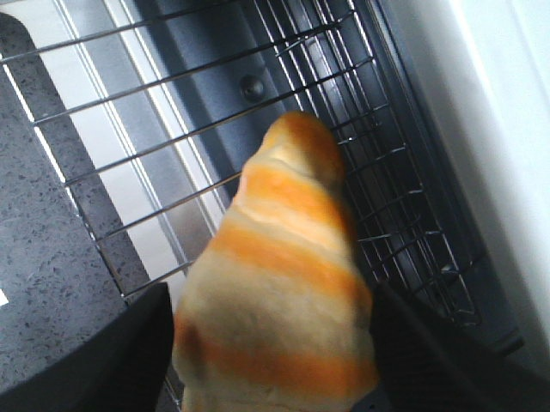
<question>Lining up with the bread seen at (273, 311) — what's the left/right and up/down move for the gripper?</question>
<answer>0.2 cm left and 1.2 cm down.</answer>
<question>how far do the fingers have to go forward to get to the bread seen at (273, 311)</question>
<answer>1.7 cm.</answer>
